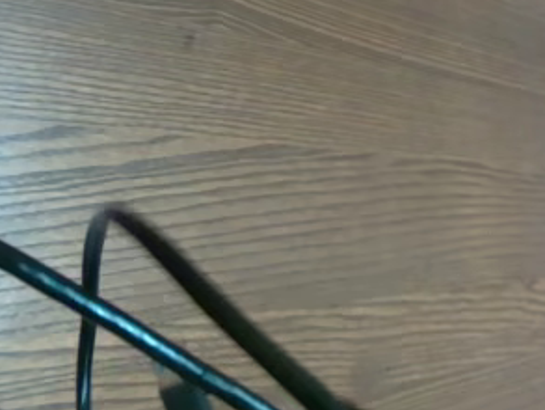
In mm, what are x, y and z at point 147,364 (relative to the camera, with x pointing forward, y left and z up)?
(358, 76, -97)

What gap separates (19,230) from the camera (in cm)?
31.4

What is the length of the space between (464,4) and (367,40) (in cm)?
16.3

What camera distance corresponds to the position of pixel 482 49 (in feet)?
2.175

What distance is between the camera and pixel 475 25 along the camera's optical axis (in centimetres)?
65.7

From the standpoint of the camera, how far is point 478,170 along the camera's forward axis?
0.633 m

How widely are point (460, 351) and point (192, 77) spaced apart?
0.355 metres

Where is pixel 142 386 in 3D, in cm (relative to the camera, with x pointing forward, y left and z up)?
(35.3, 7.9, -11.0)

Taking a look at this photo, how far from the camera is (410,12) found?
58.6 centimetres

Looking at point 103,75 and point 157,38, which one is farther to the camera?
point 157,38

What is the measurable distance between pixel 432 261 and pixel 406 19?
21.7cm

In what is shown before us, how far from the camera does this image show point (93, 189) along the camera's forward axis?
348 mm

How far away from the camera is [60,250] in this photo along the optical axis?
0.329m

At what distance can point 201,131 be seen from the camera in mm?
408

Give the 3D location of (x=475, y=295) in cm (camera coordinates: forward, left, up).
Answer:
(60.4, -18.7, -8.6)

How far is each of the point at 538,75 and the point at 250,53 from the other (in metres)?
0.419

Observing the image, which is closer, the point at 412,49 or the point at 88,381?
the point at 88,381

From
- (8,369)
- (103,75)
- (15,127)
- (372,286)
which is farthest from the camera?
(372,286)

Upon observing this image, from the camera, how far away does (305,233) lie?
46.2 centimetres

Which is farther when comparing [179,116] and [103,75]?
[179,116]

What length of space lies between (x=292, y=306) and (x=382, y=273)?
0.344ft

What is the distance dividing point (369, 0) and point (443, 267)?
0.792 ft

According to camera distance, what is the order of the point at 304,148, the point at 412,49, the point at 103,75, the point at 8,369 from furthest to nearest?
the point at 412,49
the point at 304,148
the point at 103,75
the point at 8,369
